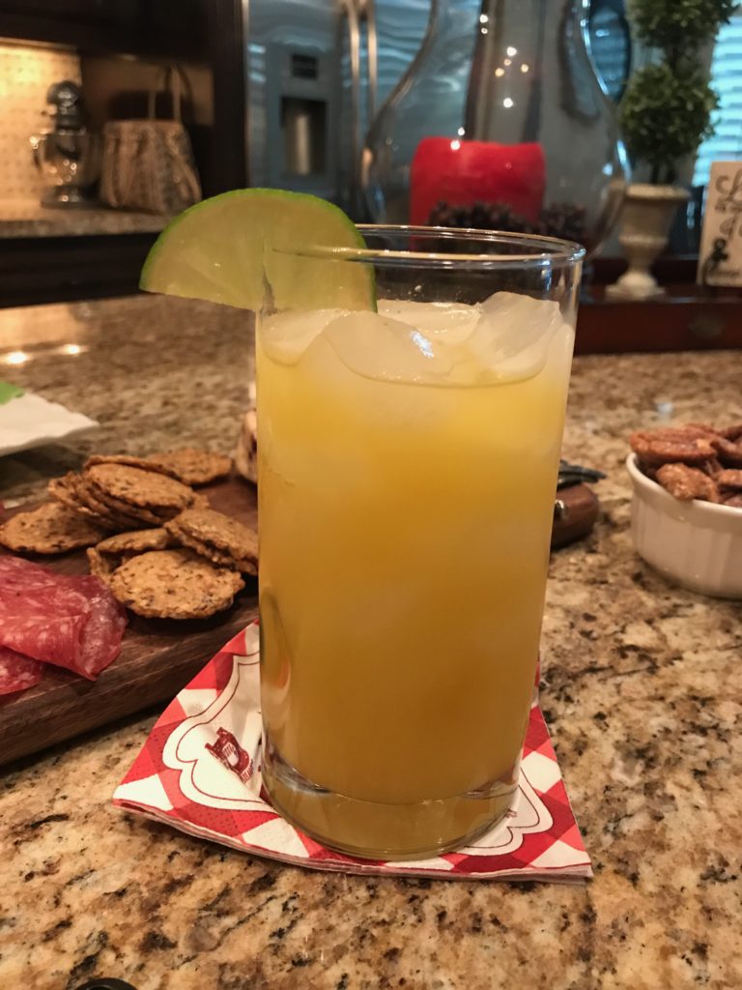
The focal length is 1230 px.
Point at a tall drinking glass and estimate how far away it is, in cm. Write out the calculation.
Position in the image: (411, 534)
Endpoints: (371, 856), (441, 232)
Size in pixels = sqrt((441 - 371)^2 + (856 - 232)^2) = 628 px
Physical size ≈ 15.2 cm
Depth = focal length * physical size / size in pixels = 1230 * 15.2 / 628 = 29.8 cm
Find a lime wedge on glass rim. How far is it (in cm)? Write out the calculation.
Position in the image: (260, 254)
Endpoints: (152, 248), (371, 266)
Size in pixels = sqrt((371 - 152)^2 + (266 - 248)^2) = 220 px
Physical size ≈ 5.3 cm
Depth = focal length * physical size / size in pixels = 1230 * 5.3 / 220 = 29.6 cm
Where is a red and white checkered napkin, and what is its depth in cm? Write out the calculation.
Position in the image: (241, 815)
Endpoints: (146, 747), (581, 847)
Size in pixels = sqrt((581 - 146)^2 + (847 - 747)^2) = 446 px
Physical size ≈ 11.6 cm
Depth = focal length * physical size / size in pixels = 1230 * 11.6 / 446 = 32.0 cm
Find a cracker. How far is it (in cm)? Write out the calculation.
Position in the image: (174, 585)
Endpoints: (111, 582), (242, 587)
Size in pixels = sqrt((242 - 111)^2 + (587 - 582)^2) = 131 px
Physical size ≈ 4.1 cm
Depth = focal length * physical size / size in pixels = 1230 * 4.1 / 131 = 38.5 cm
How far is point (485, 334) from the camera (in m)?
0.29
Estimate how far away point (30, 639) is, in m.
0.35
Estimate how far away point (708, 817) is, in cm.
32.5
